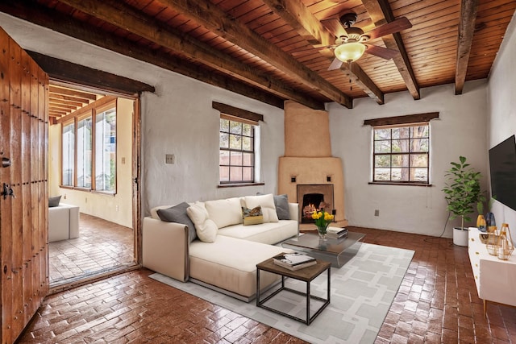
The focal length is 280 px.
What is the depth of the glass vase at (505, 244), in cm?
241.2
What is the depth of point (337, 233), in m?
3.918
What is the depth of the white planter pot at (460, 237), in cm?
459.8
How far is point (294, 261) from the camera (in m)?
2.467
